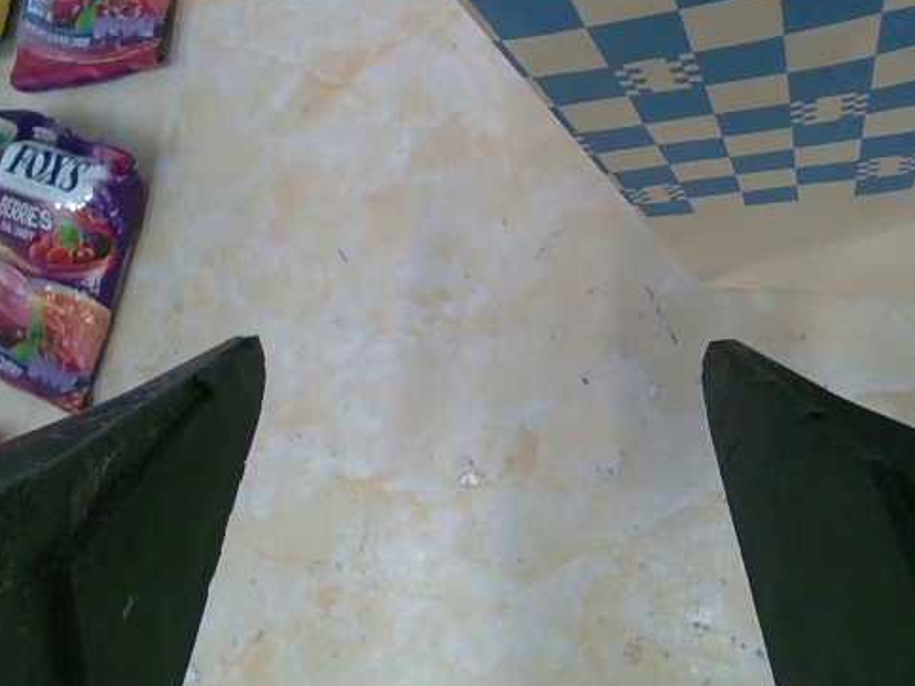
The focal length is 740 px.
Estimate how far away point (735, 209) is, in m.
0.175
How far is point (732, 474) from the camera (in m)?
0.132
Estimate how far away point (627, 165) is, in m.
0.145
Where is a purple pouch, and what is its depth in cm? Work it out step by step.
Position in the image: (50, 247)
Opposite edges: (5, 380), (77, 134)
Size in the image = sqrt((77 - 5)^2 + (380 - 134)^2) = 256 px
Real size ≈ 14.3 cm
Depth = focal length * real size / size in the image = 740 * 14.3 / 256 = 41.3 cm
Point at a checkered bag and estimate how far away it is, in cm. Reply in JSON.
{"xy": [811, 16], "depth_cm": 9.2}
